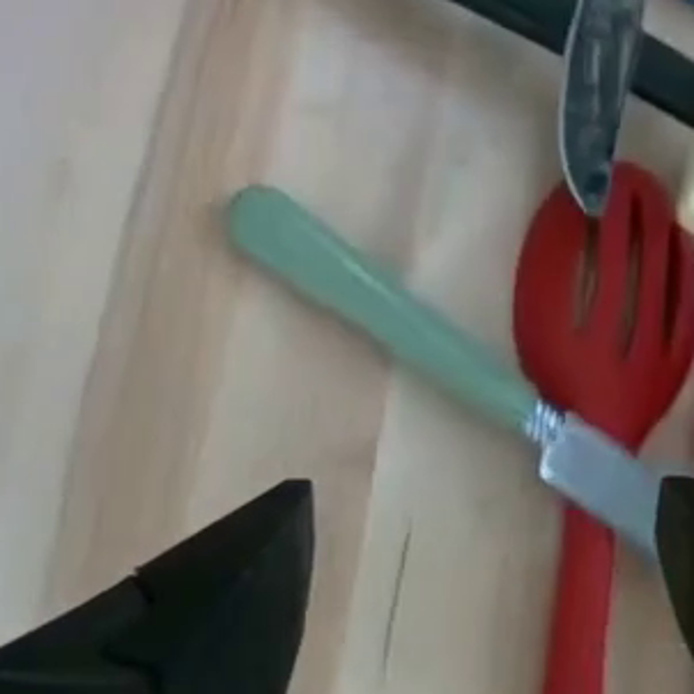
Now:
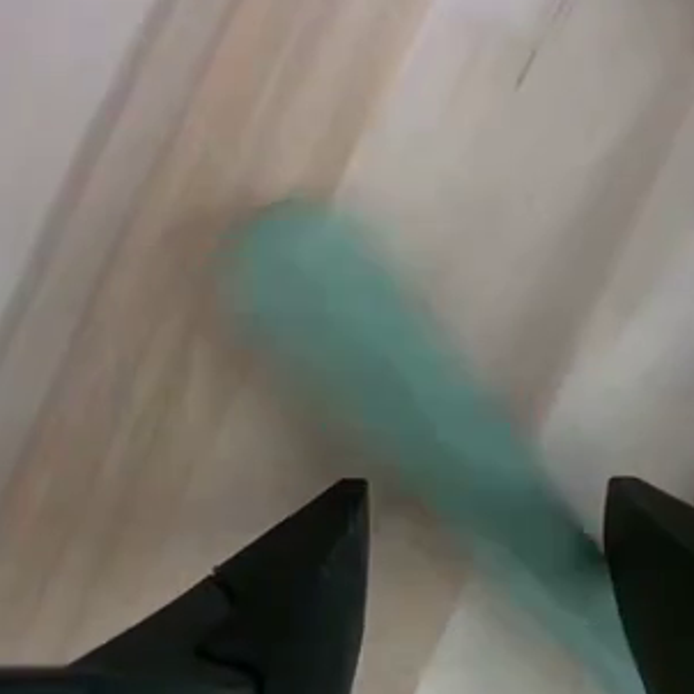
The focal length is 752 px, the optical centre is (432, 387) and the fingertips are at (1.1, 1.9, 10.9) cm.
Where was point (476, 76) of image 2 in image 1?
[319, 122]
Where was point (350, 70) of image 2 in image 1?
[256, 129]
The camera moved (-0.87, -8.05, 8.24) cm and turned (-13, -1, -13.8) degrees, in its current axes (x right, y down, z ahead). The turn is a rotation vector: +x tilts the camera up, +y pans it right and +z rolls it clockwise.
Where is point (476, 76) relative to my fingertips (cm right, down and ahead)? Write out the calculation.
Same point in image 1: (319, 122)
Lens distortion: small
Corrected for the turn = (319, 122) rotated by (13, 1, 13.8) degrees = (416, -109)
Shift in y = -109 − 76 = -185 px
Pixels from centre = -109 − 387 = -496 px
Depth = (focal length × move down − pixels from centre × move ahead) ÷ shift = (752 × (-8.05) − (-496) × 8.24) ÷ (-185) = (-6053.6 − (-4087.04)) ÷ (-185) = -1966.56 ÷ (-185) = 10.6 cm
Right of the camera = (x − centre x) × depth ÷ focal length = (476 − 432) × 10.6 ÷ 752 = 0.6 cm
Down from the camera = (y − centre y) × depth ÷ focal length = (76 − 387) × 10.6 ÷ 752 = -4.4 cm
From the fingertips = (right, down, depth) − fingertips = (0.6, -4.4, 10.6) − (1.1, 1.9, 10.9) = (-0.5, -6.3, -0.3) cm
Between the fingers? no
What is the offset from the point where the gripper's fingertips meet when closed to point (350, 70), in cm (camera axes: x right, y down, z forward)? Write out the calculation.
Same point in image 1: (256, 129)
Lens distortion: small
Corrected for the turn = (256, 129) rotated by (13, 1, 13.8) degrees = (346, -118)
Shift in y = -118 − 70 = -188 px
Pixels from centre = -118 − 387 = -505 px
Depth = (focal length × move down − pixels from centre × move ahead) ÷ shift = (752 × (-8.05) − (-505) × 8.24) ÷ (-188) = (-6053.6 − (-4161.2)) ÷ (-188) = -1892.4 ÷ (-188) = 10.1 cm
Right of the camera = (x − centre x) × depth ÷ focal length = (350 − 432) × 10.1 ÷ 752 = -1.1 cm
Down from the camera = (y − centre y) × depth ÷ focal length = (70 − 387) × 10.1 ÷ 752 = -4.3 cm
From the fingertips = (right, down, depth) − fingertips = (-1.1, -4.3, 10.1) − (1.1, 1.9, 10.9) = (-2.2, -6.2, -0.8) cm
Between the fingers? no
